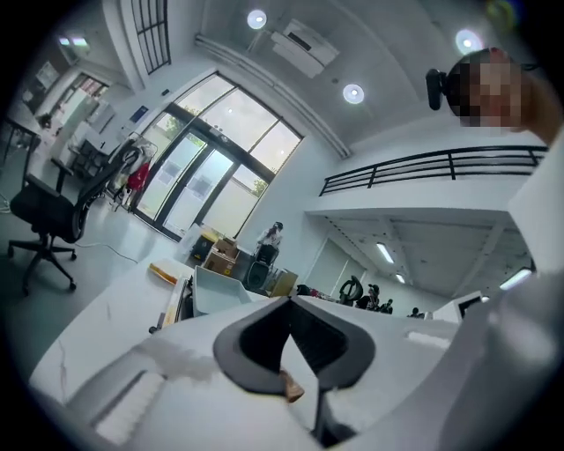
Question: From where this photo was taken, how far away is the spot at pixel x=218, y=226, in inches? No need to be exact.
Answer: about 112 in

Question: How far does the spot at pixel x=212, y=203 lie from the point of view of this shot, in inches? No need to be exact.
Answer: about 108 in

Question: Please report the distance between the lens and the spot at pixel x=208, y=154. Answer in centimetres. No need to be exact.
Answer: about 259 cm

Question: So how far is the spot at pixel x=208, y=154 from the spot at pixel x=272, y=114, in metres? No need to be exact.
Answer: about 2.15 m

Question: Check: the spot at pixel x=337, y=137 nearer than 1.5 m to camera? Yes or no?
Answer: no

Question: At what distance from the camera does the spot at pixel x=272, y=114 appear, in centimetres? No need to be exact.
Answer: about 312 cm

